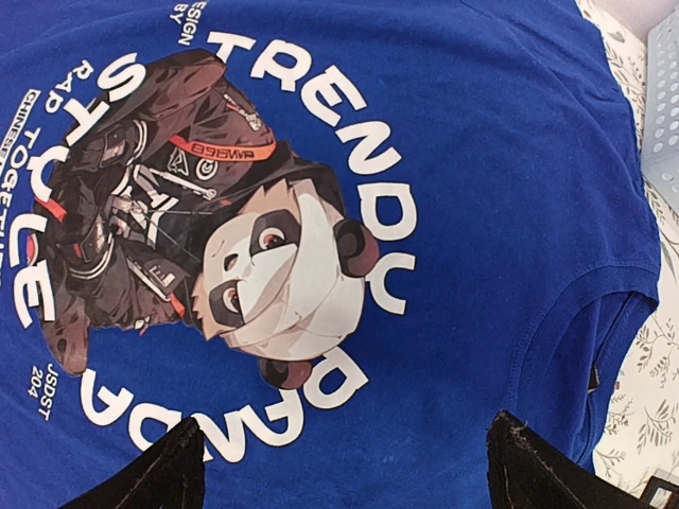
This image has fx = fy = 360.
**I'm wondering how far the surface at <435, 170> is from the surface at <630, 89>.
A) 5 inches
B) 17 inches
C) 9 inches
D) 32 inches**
C) 9 inches

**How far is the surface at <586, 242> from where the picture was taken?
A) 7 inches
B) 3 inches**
A) 7 inches

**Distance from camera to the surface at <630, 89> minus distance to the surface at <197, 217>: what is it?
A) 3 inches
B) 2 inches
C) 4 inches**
B) 2 inches

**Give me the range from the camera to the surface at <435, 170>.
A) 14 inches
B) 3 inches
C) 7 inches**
C) 7 inches

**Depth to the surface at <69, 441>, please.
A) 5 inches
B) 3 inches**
A) 5 inches

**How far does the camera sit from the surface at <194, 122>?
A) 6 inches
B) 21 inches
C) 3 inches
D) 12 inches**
A) 6 inches

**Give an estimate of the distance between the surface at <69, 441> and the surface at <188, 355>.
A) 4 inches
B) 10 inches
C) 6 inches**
A) 4 inches

